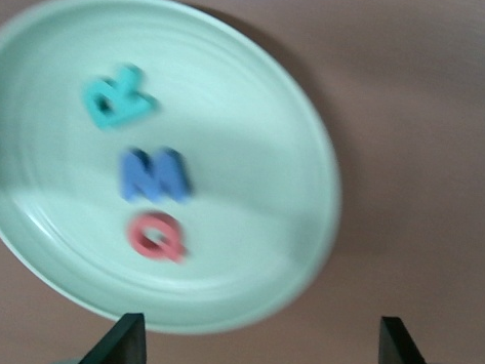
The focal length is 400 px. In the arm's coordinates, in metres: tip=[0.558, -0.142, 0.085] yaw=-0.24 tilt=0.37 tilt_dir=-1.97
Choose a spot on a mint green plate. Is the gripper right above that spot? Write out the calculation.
Mint green plate: at (258, 219)
Where the gripper would land: (278, 229)
Gap right in the image ≈ -0.011 m
Gap up in the image ≈ 0.004 m
Image right, in the arm's axes = (cos(yaw), sin(yaw)) = (cos(-0.24), sin(-0.24)) = (0.971, -0.238)
Image up, in the arm's axes = (-sin(yaw), cos(yaw)) = (0.238, 0.971)
Move = gap right · image right + gap up · image up = -0.011 · (0.971, -0.238) + 0.004 · (0.238, 0.971) = (-0.010, 0.007) m
Target = tip + move = (0.558, -0.142) + (-0.010, 0.007) = (0.548, -0.135) m
Distance to move = √((-0.010)² + 0.007²) = 0.012 m
Lined up (within 0.02 m)? 0.012 < 0.02, so yes
